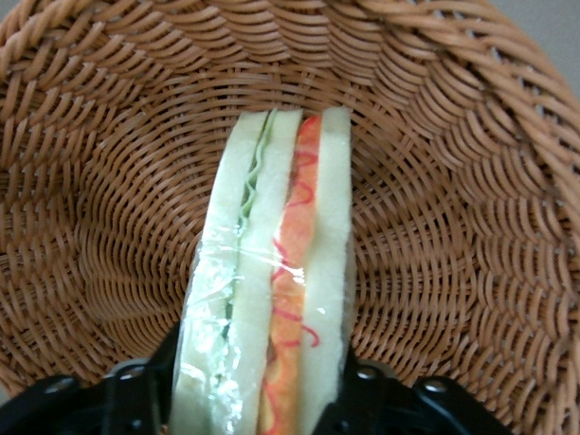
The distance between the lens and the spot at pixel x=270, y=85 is 17 centimetres.
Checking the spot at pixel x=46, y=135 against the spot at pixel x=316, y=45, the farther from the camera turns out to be the spot at pixel x=46, y=135.
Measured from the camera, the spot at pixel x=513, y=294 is 16 centimetres away.
